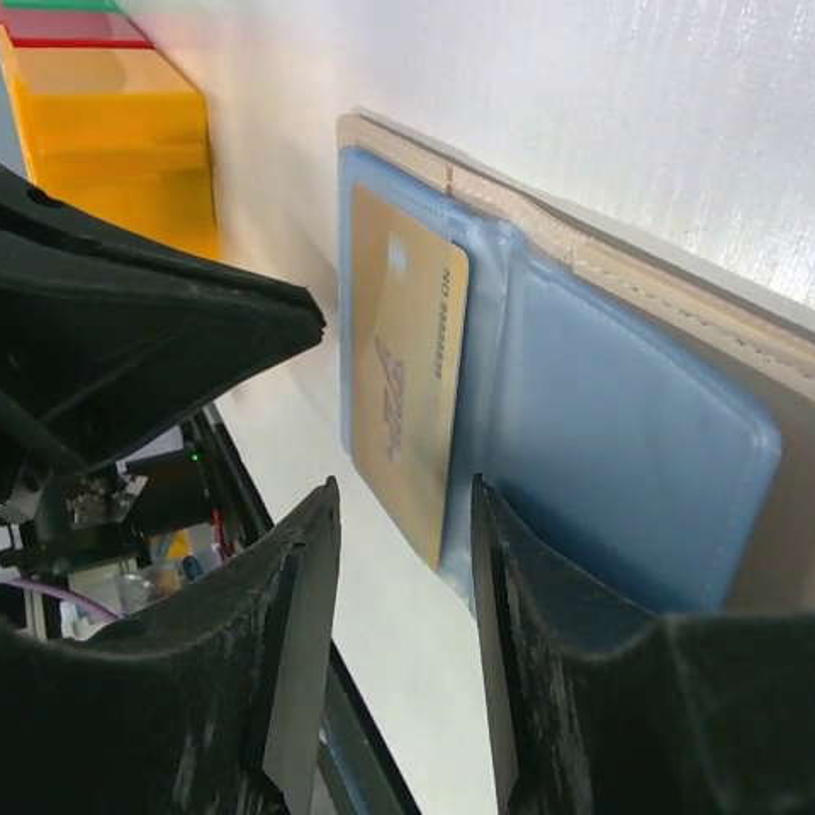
In the photo, the card holder @ (634, 457) is found to the right of the gripper.
Along where the gripper points, the separation between its tips and the gold card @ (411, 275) is 3.7 cm.
With respect to the gripper tips, the lateral displacement of the gold card is 0.2 cm right.
